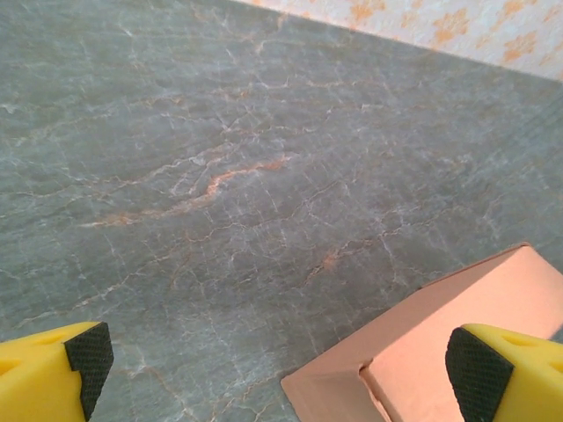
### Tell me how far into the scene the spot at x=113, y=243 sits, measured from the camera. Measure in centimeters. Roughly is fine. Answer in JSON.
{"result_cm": 24}

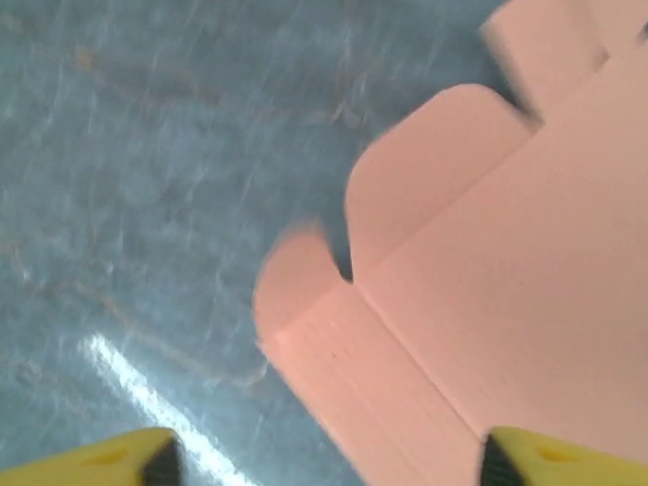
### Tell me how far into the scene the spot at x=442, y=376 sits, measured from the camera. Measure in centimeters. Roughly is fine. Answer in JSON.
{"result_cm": 22}

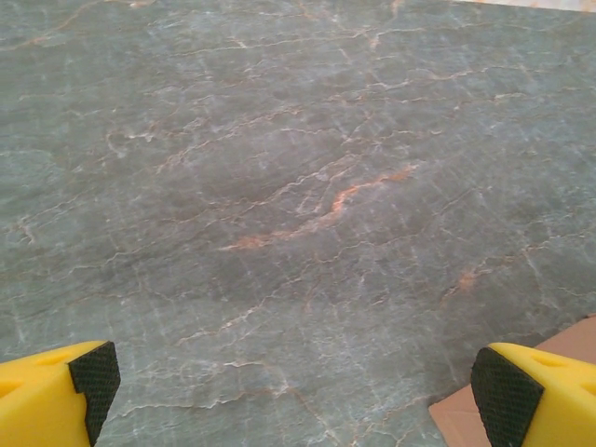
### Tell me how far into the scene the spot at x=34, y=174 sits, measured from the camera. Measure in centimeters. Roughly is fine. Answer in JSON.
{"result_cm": 27}

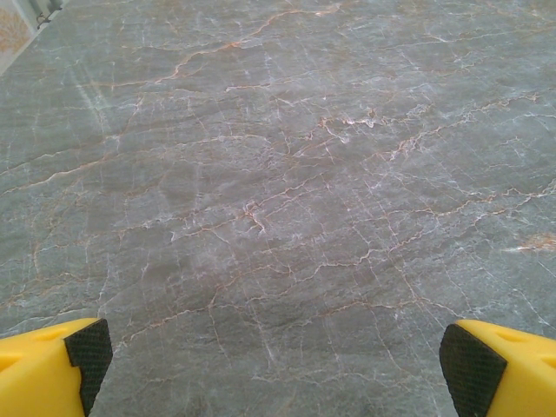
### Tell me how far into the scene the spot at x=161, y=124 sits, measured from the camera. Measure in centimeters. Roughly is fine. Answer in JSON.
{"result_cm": 24}

